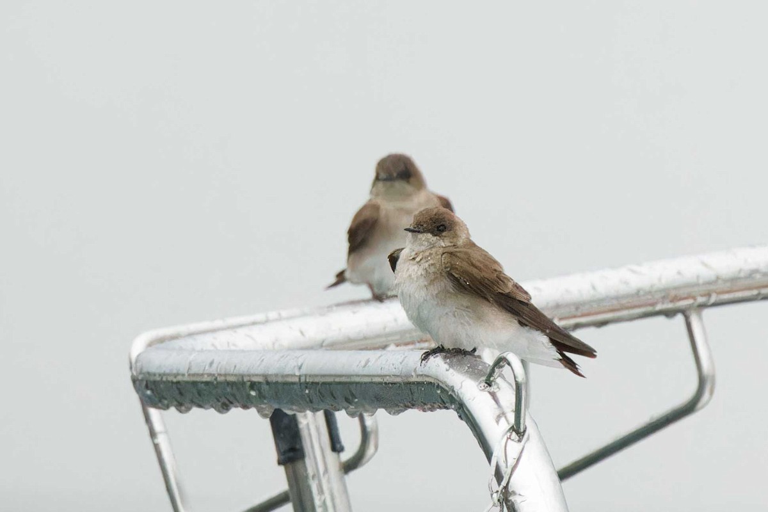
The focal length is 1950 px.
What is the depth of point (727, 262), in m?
1.147
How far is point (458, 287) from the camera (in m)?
1.072
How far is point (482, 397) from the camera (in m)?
0.763
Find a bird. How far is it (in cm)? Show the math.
Pixel: (472, 297)
Edges: (404, 246), (583, 376)
Size in pixels = sqrt((583 - 404)**2 + (376 - 246)**2) = 221 px
Actual size ~ 12.0 cm
Depth = focal length * actual size / size in pixels = 1950 * 12.0 / 221 = 105.9 cm
